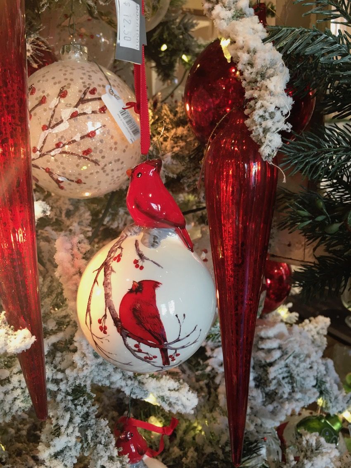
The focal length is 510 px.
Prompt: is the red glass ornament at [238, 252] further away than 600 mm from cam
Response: No

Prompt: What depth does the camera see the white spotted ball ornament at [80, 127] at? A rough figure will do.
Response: Roughly 379 mm from the viewpoint.

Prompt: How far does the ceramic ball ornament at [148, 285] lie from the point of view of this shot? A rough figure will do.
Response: Its depth is about 350 mm.

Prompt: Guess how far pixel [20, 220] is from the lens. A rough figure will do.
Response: Maybe 349 mm.

